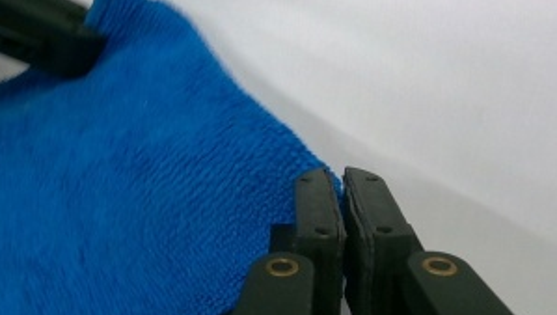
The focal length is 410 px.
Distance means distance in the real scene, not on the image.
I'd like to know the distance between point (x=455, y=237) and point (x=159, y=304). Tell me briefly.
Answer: Around 85 millimetres, point to point.
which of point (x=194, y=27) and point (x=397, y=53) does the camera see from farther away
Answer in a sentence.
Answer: It would be point (x=194, y=27).
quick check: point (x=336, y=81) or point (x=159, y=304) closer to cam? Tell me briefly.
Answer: Point (x=159, y=304), by the look of it.
